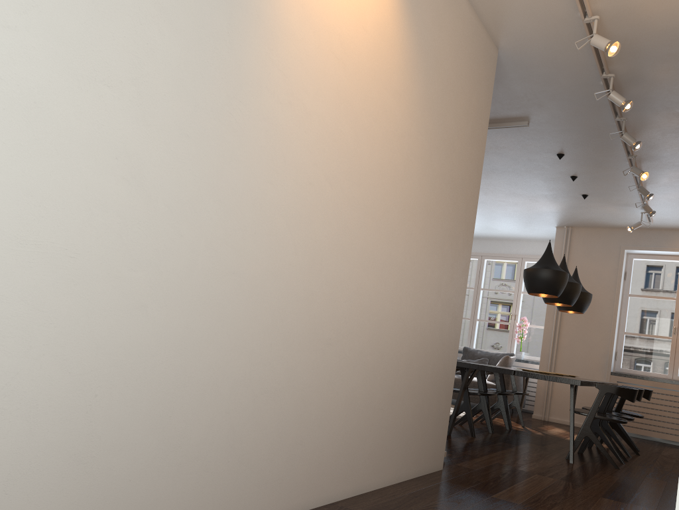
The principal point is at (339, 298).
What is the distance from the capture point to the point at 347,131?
2.47 meters

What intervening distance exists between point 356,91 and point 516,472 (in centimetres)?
282

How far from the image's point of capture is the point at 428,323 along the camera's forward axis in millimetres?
3352

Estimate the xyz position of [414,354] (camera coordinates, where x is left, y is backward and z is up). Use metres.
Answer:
(-0.41, -3.23, -0.31)

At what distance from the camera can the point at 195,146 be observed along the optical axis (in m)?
1.77

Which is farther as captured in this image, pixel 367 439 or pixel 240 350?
pixel 367 439

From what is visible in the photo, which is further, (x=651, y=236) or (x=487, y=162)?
(x=651, y=236)

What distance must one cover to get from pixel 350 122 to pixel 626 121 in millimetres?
3266

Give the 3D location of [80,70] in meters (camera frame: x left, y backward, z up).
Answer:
(0.64, -1.44, 0.56)

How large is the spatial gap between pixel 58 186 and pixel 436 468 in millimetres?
2909

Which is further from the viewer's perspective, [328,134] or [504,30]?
[504,30]

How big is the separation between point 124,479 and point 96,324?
46cm

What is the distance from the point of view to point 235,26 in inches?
73.5

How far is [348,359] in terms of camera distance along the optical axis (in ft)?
8.67

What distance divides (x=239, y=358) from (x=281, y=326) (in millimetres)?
244

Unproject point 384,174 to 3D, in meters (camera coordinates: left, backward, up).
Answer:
(-0.21, -2.77, 0.59)

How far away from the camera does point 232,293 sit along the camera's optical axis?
6.45ft

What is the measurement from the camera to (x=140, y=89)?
159cm

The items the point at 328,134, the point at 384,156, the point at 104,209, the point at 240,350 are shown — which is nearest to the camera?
the point at 104,209

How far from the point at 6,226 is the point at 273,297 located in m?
0.98

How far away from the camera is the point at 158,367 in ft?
5.67

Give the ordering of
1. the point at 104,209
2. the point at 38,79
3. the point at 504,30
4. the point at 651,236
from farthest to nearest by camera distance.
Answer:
the point at 651,236
the point at 504,30
the point at 104,209
the point at 38,79

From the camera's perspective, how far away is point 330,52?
7.60 ft
